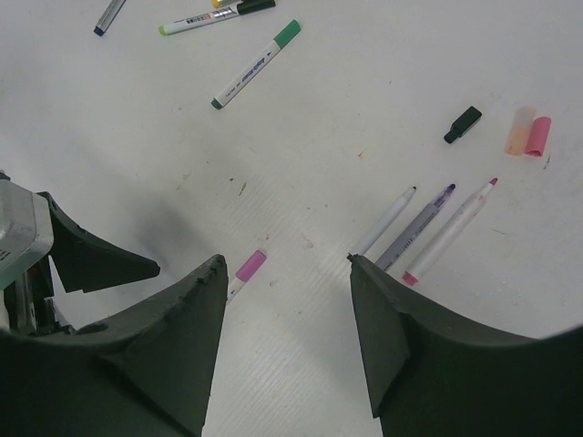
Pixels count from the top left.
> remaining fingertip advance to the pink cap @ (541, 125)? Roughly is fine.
Still 0.16 m.
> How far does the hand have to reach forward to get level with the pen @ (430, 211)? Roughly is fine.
The pen @ (430, 211) is 0.11 m ahead.
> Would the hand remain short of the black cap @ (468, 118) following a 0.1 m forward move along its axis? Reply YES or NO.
YES
